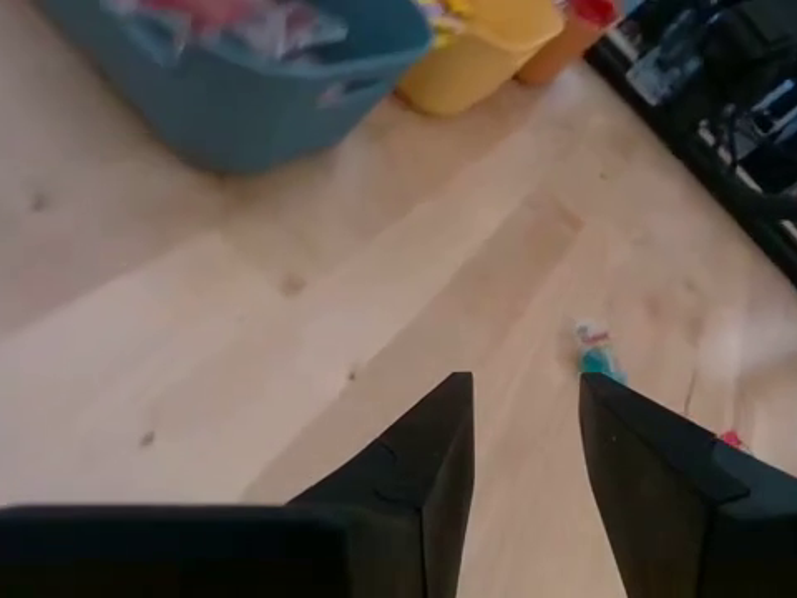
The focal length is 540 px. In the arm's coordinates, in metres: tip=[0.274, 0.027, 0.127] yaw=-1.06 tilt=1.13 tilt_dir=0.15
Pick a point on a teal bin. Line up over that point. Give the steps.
Teal bin: at (244, 110)
Going straight down, the gripper lands at: (286, 541)
Error right in the picture ~ -0.070 m
Error up in the picture ~ 0.145 m
Picture right, in the arm's axes = (cos(yaw), sin(yaw)) = (cos(-1.06), sin(-1.06)) = (0.489, -0.872)
Picture up, in the arm's axes = (-sin(yaw), cos(yaw)) = (0.872, 0.489)
Move = error right * picture right + error up * picture up = -0.070 * (0.489, -0.872) + 0.145 * (0.872, 0.489) = (0.092, 0.132) m
Goal = tip + move = (0.274, 0.027) + (0.092, 0.132) = (0.366, 0.159) m
Length of the move = sqrt(0.092**2 + 0.132**2) = 0.161 m
Lined up to begin with (within 0.02 m)? 0.161 >= 0.02, so no
